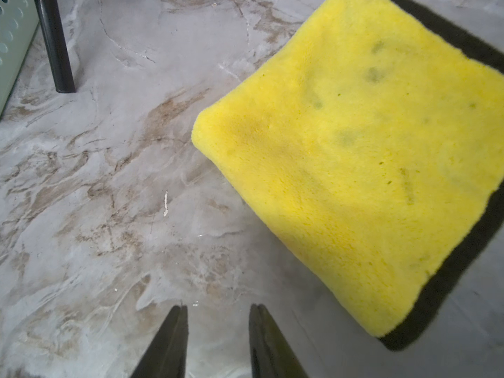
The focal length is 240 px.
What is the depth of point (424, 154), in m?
0.127
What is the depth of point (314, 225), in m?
0.122
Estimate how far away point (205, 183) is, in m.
0.171
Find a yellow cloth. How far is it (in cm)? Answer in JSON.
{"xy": [362, 141], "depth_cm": 13.8}
